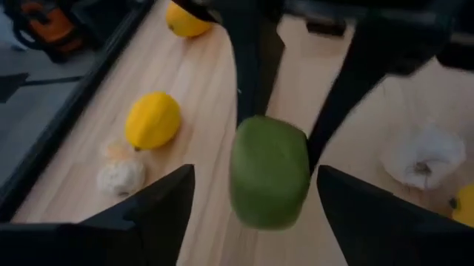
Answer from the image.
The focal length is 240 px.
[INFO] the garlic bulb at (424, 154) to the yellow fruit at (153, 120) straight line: 8 in.
